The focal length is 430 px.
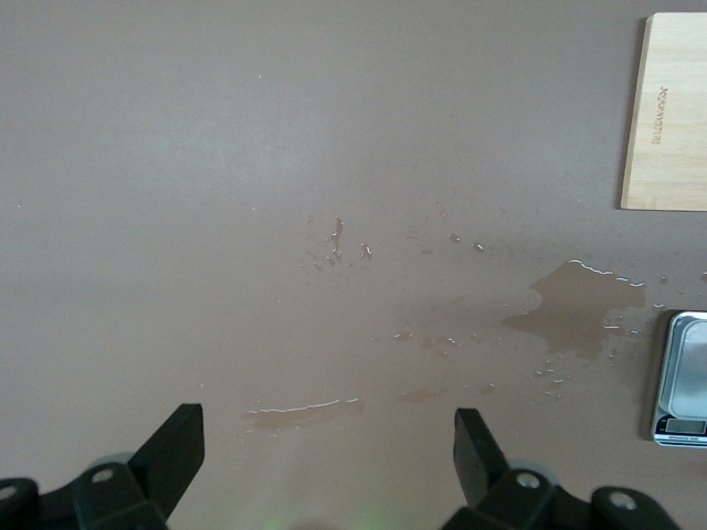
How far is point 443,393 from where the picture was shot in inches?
25.23

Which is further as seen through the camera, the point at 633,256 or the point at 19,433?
the point at 19,433

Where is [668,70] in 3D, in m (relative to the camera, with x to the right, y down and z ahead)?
(0.395, -0.253, 0.538)

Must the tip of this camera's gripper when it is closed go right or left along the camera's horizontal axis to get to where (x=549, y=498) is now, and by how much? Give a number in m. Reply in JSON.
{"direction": "right", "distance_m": 0.055}

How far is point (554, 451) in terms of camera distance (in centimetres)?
65.0

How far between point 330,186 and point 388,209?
0.09 metres

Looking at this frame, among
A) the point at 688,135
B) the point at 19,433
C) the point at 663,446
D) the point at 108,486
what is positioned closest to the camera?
the point at 108,486

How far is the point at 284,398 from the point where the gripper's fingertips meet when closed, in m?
0.52

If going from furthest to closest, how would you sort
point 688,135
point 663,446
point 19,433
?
point 19,433
point 663,446
point 688,135

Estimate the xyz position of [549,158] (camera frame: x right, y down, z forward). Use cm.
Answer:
(25.8, -14.9, 57.2)

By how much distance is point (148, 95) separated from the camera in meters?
0.58

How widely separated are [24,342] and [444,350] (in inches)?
25.22

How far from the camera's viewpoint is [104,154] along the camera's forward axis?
0.60m

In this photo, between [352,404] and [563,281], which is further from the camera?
[352,404]

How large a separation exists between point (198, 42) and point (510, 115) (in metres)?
0.42

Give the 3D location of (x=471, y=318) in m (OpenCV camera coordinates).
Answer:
(0.165, 0.070, 0.618)

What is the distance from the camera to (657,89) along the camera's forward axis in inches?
21.35

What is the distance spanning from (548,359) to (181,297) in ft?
1.79

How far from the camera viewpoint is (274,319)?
24.82 inches

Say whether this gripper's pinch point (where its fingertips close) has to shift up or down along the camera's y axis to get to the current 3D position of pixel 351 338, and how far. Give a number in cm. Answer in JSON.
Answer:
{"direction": "down", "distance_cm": 3.9}

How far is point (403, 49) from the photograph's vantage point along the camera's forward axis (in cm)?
55.4

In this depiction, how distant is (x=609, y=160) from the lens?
56.9 cm

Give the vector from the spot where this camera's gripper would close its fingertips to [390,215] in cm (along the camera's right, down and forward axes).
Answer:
(5.7, -13.7, 43.1)

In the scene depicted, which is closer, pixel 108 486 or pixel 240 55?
pixel 108 486

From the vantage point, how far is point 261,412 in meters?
0.66

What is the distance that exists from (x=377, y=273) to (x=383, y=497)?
364 millimetres

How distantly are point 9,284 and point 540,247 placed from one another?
0.78 metres
